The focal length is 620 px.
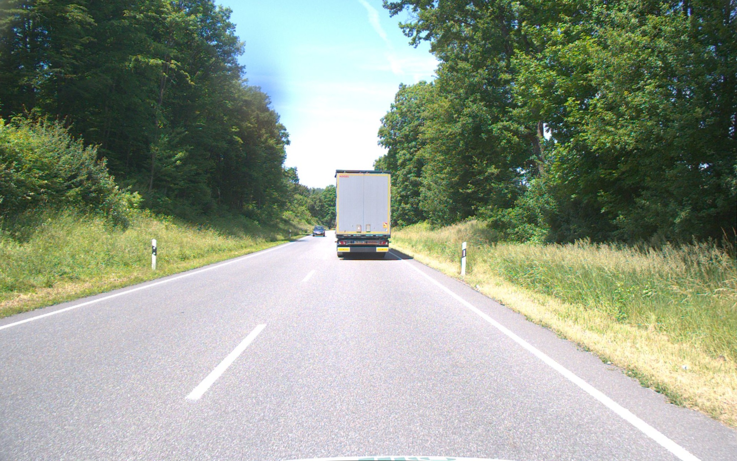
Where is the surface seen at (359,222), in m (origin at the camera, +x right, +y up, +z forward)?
(-0.67, 0.18, 27.61)

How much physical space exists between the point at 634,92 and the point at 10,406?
13.9 m

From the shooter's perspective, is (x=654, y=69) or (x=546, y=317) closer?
(x=546, y=317)

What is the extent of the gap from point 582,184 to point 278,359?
13848mm

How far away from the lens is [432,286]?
16251mm

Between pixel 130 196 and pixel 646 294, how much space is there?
32809 millimetres

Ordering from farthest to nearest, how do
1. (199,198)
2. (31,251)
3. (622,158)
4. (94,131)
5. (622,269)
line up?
1. (199,198)
2. (94,131)
3. (31,251)
4. (622,158)
5. (622,269)

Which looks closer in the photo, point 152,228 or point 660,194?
point 660,194

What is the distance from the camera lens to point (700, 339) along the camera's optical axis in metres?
8.91

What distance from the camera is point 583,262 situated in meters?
12.9

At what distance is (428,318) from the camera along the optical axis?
34.6 feet

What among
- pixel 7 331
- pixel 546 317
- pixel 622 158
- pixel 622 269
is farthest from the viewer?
pixel 622 158

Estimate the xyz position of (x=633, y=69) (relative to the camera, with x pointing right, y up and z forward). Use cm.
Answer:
(615, 356, 1470)

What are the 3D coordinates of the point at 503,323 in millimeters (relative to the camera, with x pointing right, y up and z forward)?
(2095, -1491, 10057)

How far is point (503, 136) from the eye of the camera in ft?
91.2

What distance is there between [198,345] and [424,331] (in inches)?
129

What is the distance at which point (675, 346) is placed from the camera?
8.35 m

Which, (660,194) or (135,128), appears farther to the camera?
(135,128)

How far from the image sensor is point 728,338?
834 cm

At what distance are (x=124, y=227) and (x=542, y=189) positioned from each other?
20901 mm

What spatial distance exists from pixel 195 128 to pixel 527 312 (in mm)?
51803

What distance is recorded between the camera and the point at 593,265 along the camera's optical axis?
1301 centimetres

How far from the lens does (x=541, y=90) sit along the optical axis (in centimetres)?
1869
